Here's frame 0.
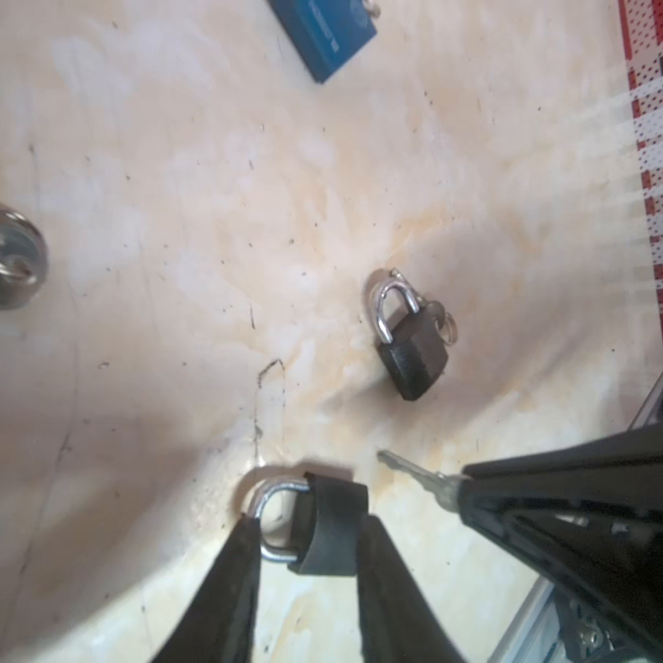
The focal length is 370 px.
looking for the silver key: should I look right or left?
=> right
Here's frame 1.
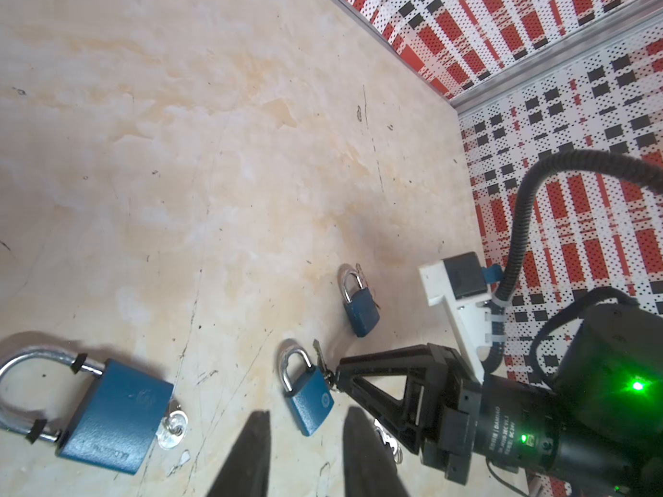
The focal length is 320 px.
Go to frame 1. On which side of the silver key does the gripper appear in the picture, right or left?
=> right
